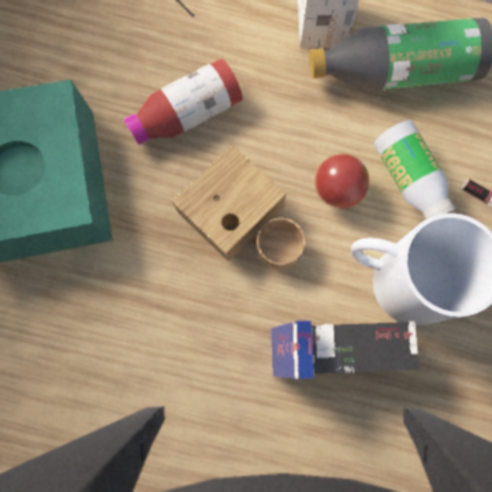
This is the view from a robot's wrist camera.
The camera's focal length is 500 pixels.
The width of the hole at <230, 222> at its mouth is 18 mm.
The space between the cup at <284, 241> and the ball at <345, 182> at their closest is 39 mm.
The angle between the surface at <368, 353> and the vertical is 90°.
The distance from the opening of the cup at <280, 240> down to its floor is 29 mm.
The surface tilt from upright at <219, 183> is 90°.
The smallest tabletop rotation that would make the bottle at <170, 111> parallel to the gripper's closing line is 32°.
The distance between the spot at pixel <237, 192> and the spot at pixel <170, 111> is 108 mm.
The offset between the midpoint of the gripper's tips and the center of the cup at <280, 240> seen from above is 131 mm.
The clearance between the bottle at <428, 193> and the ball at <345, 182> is 26 mm.
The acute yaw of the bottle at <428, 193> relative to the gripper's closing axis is 62°.
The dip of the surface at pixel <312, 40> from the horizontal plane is 90°.
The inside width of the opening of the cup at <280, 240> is 45 mm.
